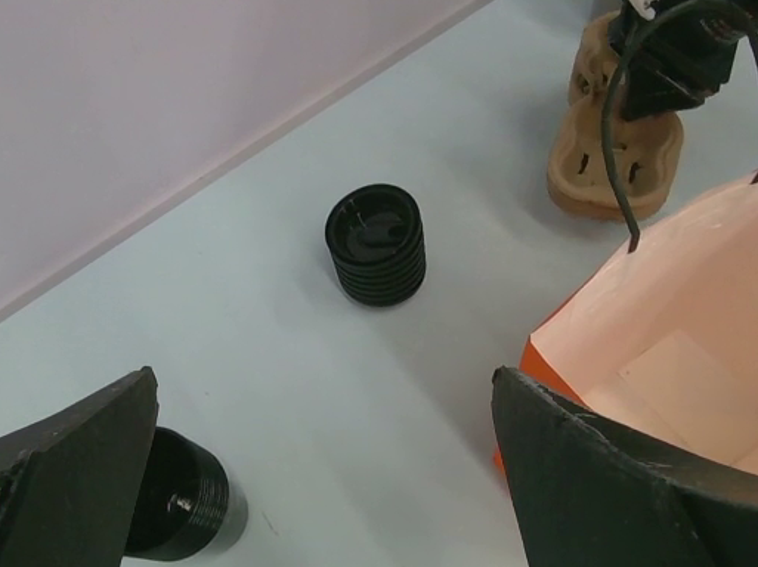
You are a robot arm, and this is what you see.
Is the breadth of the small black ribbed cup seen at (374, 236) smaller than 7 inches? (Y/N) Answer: Y
